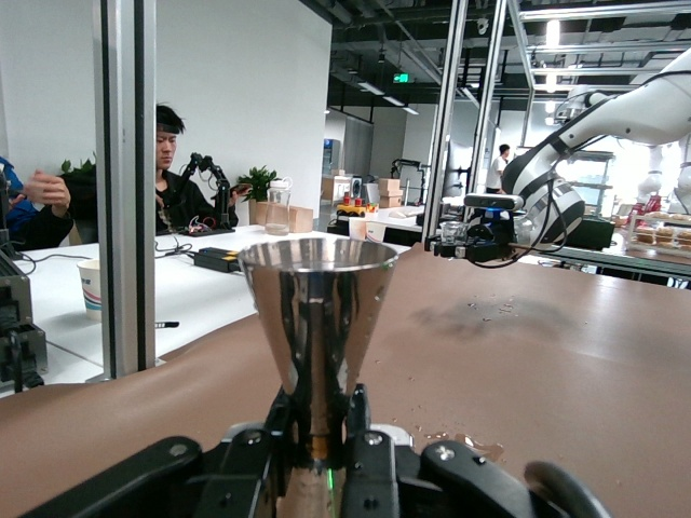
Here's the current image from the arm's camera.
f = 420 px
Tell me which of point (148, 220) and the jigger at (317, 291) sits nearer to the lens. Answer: the jigger at (317, 291)
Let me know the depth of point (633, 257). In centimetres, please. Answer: 176 cm
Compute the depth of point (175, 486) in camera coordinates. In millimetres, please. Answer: 104 mm
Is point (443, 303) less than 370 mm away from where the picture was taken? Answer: no
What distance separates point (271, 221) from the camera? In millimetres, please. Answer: 1583 mm
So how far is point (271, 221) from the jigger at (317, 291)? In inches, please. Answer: 60 in
